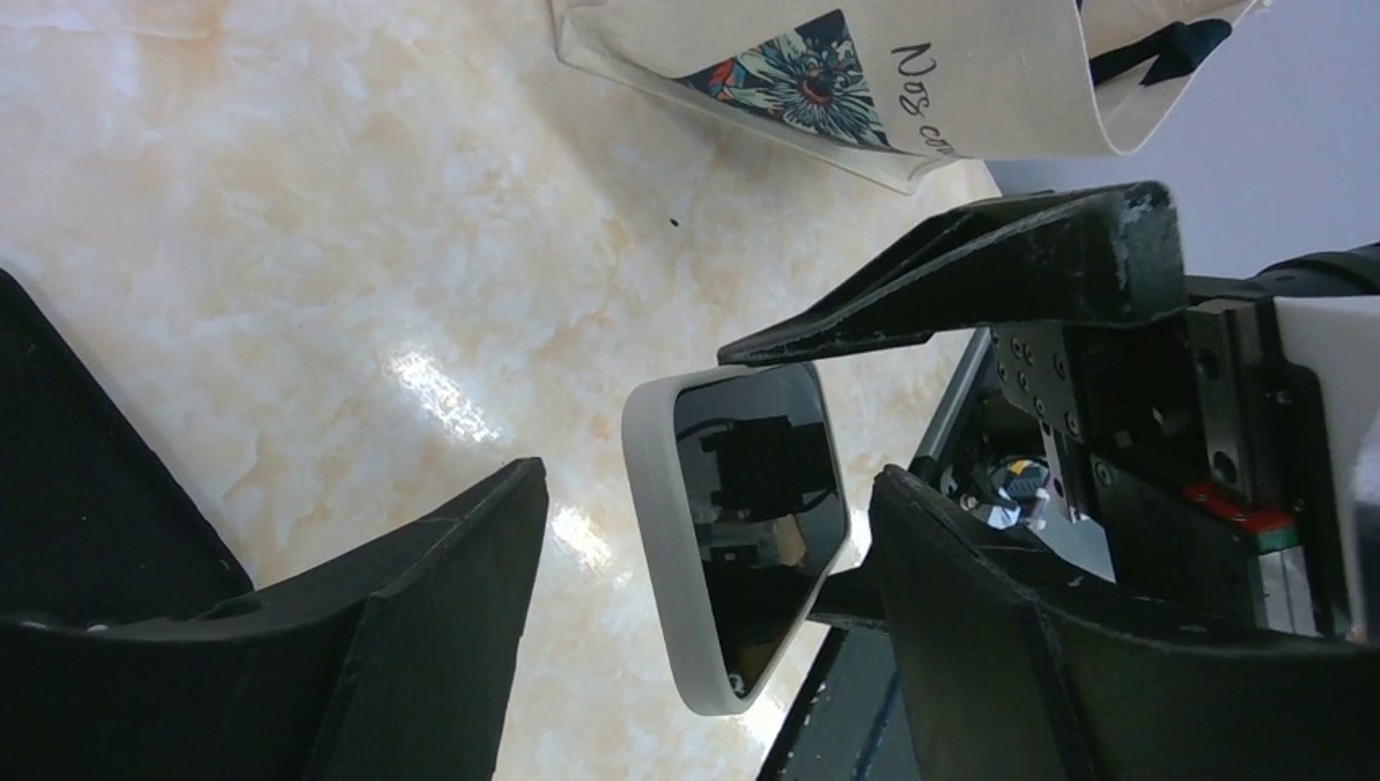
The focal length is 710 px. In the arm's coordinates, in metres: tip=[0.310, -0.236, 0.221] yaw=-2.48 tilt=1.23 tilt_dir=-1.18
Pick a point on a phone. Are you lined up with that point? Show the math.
Phone: pixel (731, 459)
Going straight down, the gripper lands at: (701, 481)
Gap right in the picture ≈ 0.016 m
Gap up in the picture ≈ 0.008 m
Picture right, in the arm's axes = (cos(yaw), sin(yaw)) = (cos(-2.48), sin(-2.48)) = (-0.789, -0.614)
Picture up, in the arm's axes = (-sin(yaw), cos(yaw)) = (0.614, -0.789)
Move = gap right · picture right + gap up · picture up = 0.016 · (-0.789, -0.614) + 0.008 · (0.614, -0.789) = (-0.008, -0.016) m
New position = tip + move = (0.310, -0.236) + (-0.008, -0.016) = (0.302, -0.252) m
Length of the move = √((-0.008)² + (-0.016)²) = 0.018 m
Lined up (within 0.02 m)? 0.018 < 0.02, so yes
